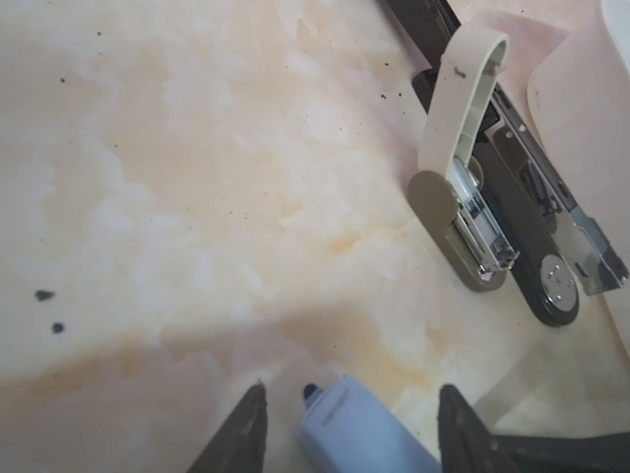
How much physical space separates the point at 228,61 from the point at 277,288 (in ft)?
0.31

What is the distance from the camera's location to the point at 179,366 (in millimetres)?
115

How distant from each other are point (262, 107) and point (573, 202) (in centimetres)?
16.0

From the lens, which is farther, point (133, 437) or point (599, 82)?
point (599, 82)

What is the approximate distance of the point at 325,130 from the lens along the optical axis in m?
0.16

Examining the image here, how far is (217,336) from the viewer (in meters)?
0.12

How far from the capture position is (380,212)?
15.8 cm

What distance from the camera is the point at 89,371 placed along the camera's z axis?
10.7 centimetres

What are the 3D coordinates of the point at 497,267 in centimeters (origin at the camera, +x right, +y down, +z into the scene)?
(8.5, 1.4, 15.4)

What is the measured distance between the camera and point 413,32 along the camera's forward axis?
0.18 m

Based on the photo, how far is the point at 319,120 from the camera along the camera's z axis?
160 millimetres

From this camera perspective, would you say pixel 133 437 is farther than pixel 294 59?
No

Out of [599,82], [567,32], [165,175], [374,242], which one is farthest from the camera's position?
[567,32]

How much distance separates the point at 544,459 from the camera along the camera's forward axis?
120mm

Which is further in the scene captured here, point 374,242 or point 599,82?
point 599,82

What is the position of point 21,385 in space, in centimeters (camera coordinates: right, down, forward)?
(-7.5, 3.5, 10.2)

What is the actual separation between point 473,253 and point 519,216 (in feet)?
0.13

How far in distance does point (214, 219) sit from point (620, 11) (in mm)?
282

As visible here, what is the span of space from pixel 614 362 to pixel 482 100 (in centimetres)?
17.4

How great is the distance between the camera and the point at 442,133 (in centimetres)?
13.4

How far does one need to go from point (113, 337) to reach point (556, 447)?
15.2 cm

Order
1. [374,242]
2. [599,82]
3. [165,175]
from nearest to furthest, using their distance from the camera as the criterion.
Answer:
[165,175]
[374,242]
[599,82]

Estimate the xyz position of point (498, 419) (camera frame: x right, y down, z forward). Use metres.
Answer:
(0.082, 0.075, 0.152)
